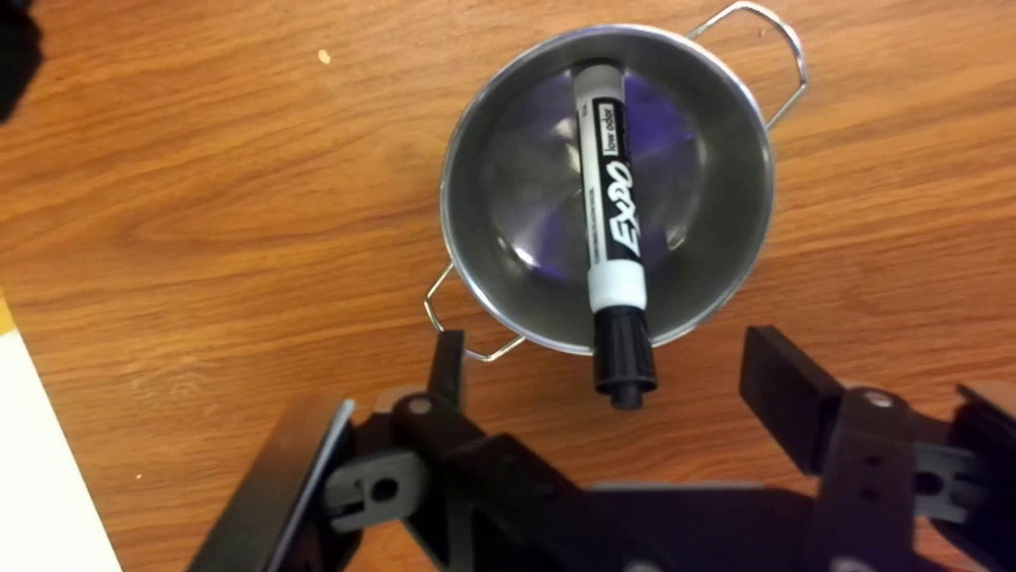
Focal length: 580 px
the marker at column 606, row 183, width
Give it in cm. Leave out the unit.
Answer: 1.5
The cup at column 475, row 190 or the marker at column 606, row 183, farther from camera?
Answer: cup
